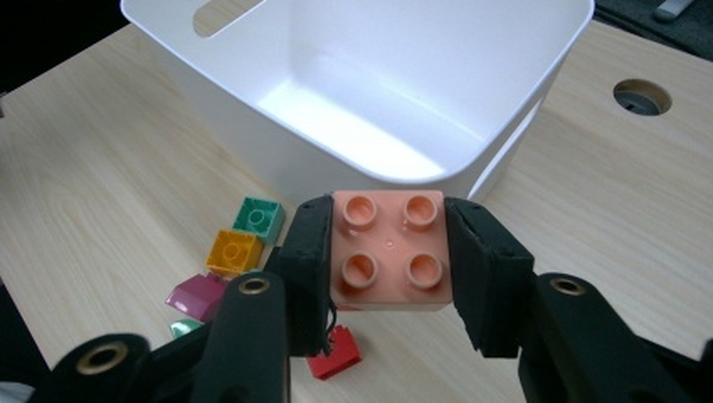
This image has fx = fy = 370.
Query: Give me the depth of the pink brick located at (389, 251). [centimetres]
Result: ~9.7 cm
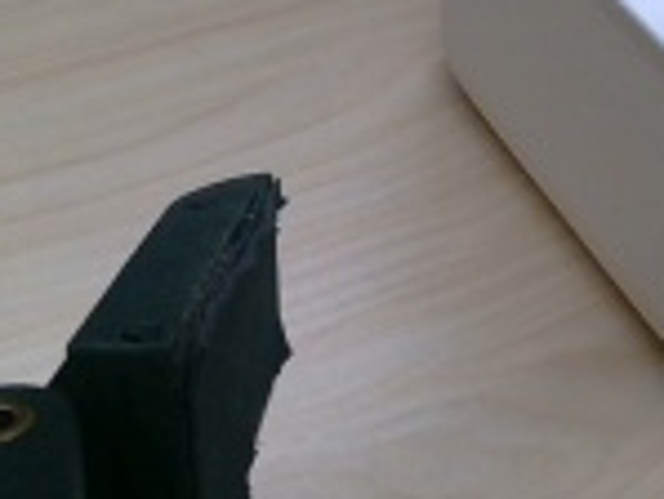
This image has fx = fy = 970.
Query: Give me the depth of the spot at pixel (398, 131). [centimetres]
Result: ~28.2 cm
